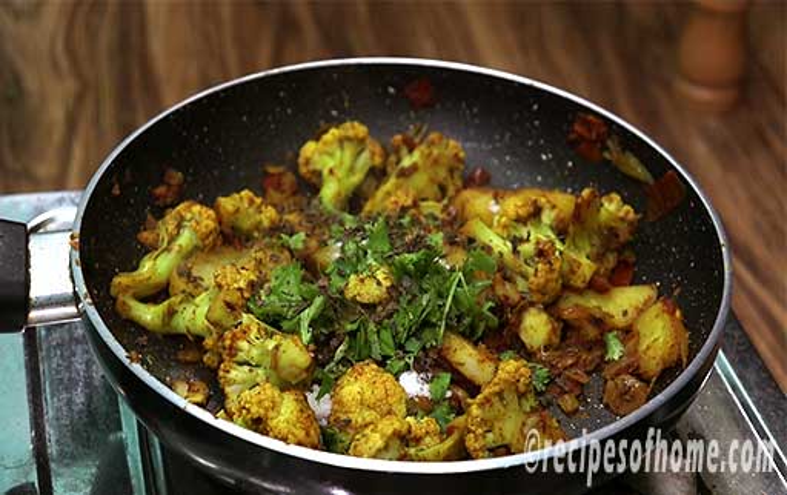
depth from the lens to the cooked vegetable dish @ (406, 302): 605 mm.
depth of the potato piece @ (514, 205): 651 mm.
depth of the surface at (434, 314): 604 mm.
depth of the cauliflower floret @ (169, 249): 639 mm.
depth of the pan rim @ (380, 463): 520 mm.
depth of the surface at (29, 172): 904 mm.
